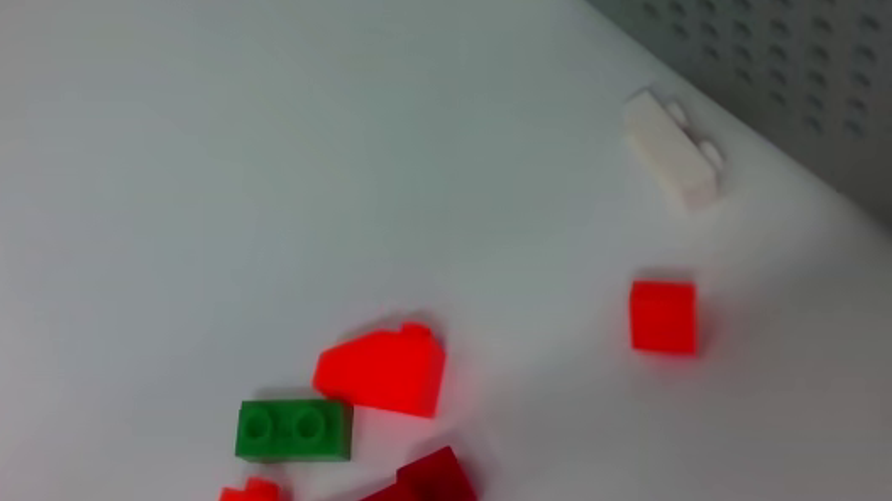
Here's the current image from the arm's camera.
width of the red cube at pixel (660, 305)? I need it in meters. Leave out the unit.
0.016
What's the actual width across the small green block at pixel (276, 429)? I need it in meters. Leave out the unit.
0.016
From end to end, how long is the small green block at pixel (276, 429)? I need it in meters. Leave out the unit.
0.033
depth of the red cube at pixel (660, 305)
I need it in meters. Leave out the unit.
0.263
